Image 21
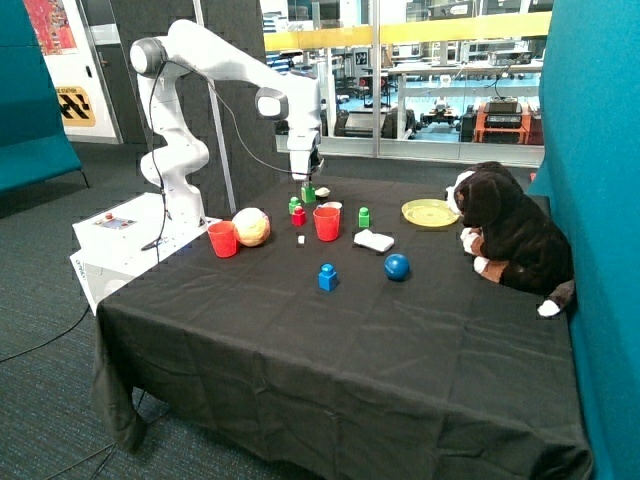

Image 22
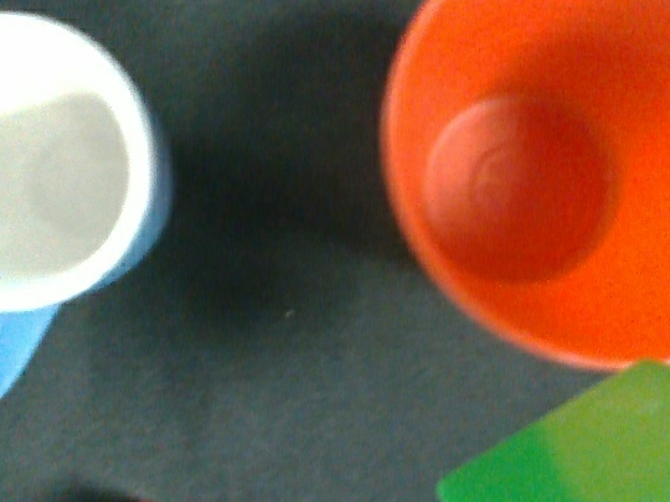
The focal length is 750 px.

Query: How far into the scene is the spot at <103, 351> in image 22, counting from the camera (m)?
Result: 0.210
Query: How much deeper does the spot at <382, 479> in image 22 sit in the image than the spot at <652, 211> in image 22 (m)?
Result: 0.032
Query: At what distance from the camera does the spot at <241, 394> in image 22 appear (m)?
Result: 0.209
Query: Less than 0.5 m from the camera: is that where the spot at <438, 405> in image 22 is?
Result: Yes
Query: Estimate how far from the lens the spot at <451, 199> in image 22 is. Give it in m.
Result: 0.206
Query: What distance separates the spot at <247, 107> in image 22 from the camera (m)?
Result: 0.209
